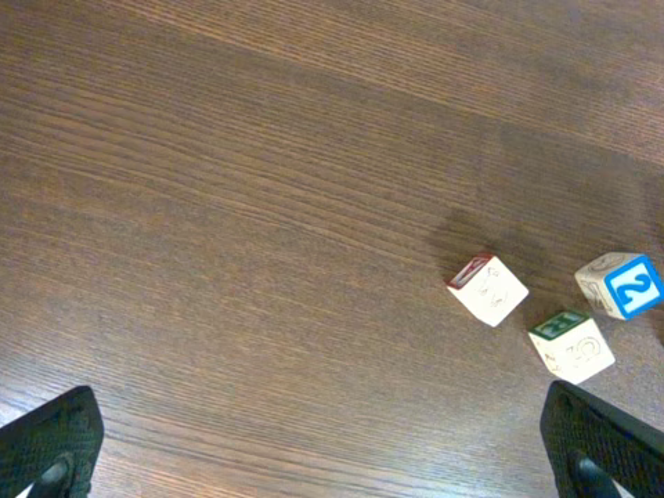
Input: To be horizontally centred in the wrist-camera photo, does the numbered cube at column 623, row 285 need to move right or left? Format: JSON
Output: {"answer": "left"}
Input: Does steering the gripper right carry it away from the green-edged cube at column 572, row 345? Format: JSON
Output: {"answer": false}
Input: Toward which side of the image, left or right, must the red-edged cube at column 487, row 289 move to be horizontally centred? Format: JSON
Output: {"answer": "left"}
